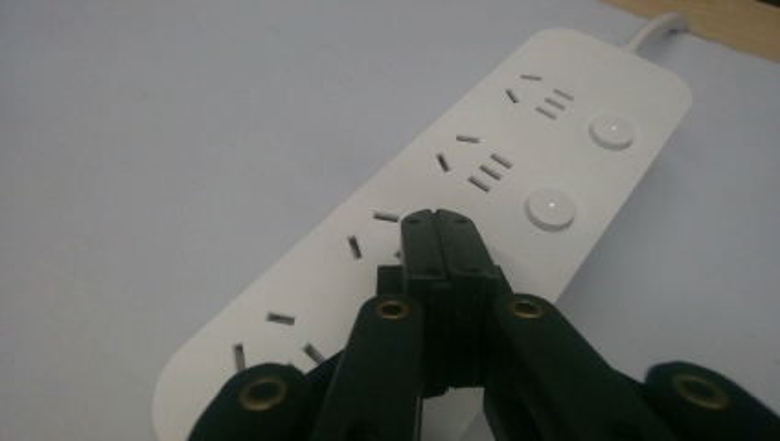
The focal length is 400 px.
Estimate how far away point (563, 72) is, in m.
0.157
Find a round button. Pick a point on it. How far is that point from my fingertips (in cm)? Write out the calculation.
Where the fingertips would meet: at (421, 243), depth ≈ 11.2 cm
Round button: at (550, 204), depth ≈ 12.3 cm
Ahead = object depth - fingertip depth = 12.3 - 11.2 = 1.1 cm
Right of the fingertips ≈ 4.1 cm
Down from the fingertips ≈ -1.1 cm
Distance = sqrt(ahead^2 + right^2 + down^2) = sqrt(1.1^2 + 4.1^2 + (-1.1)^2) = 4.4 cm
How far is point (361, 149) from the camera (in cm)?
18.0
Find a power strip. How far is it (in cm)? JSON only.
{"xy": [532, 158], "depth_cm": 13.5}
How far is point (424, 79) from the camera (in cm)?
20.4
